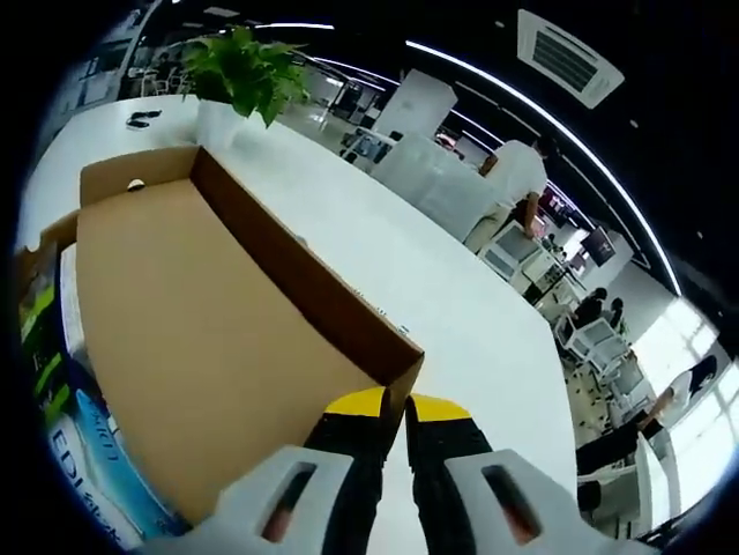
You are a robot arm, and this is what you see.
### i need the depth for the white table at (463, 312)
~47.5 cm

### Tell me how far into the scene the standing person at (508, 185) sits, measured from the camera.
~166.4 cm

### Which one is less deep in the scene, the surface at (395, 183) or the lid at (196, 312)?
The lid at (196, 312)

